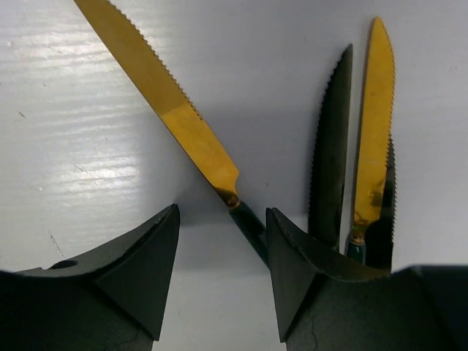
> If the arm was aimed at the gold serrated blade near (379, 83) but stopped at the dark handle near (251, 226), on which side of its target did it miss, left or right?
Left
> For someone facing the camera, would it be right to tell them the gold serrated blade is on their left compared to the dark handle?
Yes
